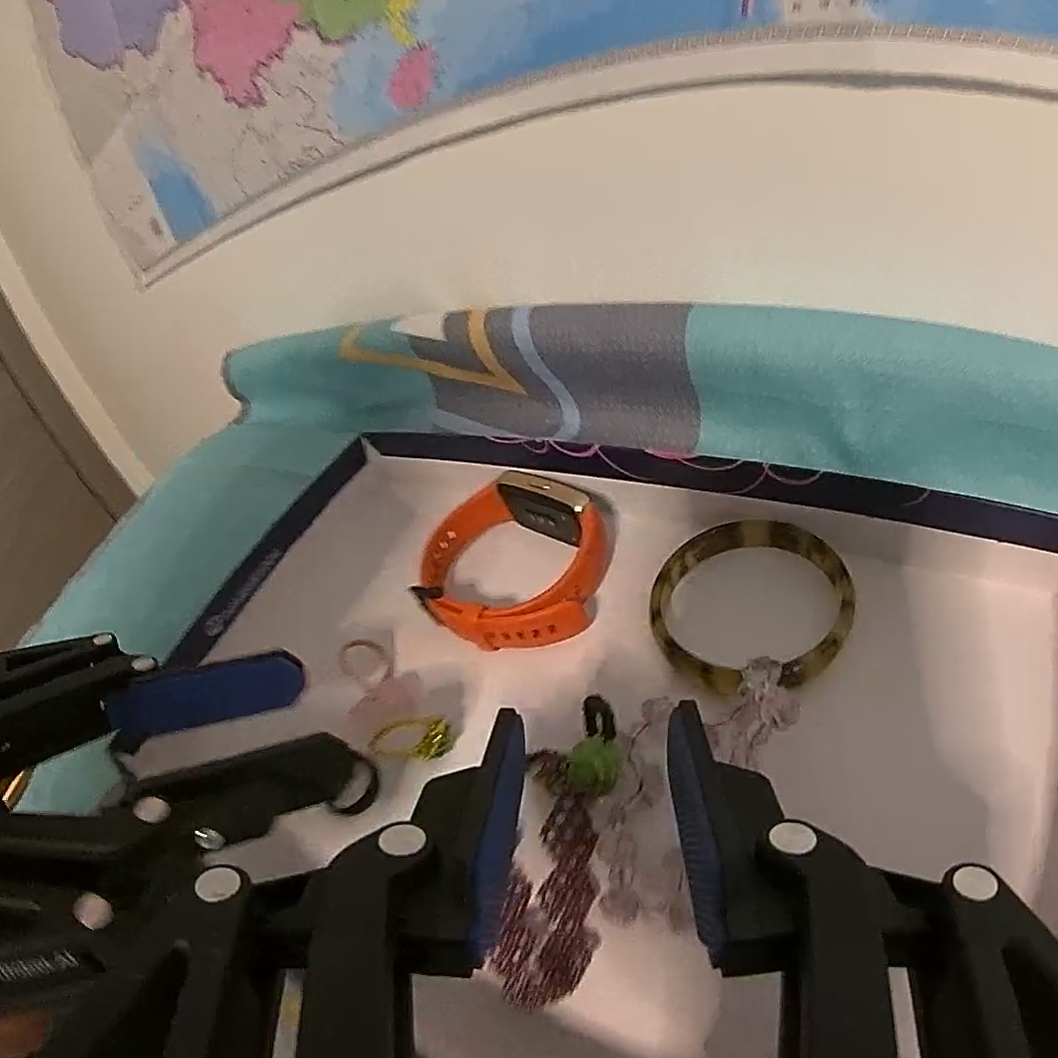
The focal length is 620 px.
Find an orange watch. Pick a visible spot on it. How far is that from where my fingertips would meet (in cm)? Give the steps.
Where the fingertips would meet: pixel (597, 743), depth ≈ 12.9 cm
Orange watch: pixel (547, 507), depth ≈ 21.0 cm
Forward = object depth - fingertip depth = 21.0 - 12.9 = 8.1 cm
Right of the fingertips ≈ -1.7 cm
Down from the fingertips ≈ -5.9 cm
Distance = sqrt(forward^2 + right^2 + down^2) = sqrt(8.1^2 + (-1.7)^2 + (-5.9)^2) = 10.2 cm
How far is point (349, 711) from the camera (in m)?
0.197
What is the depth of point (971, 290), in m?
0.173
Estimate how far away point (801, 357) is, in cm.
21.4
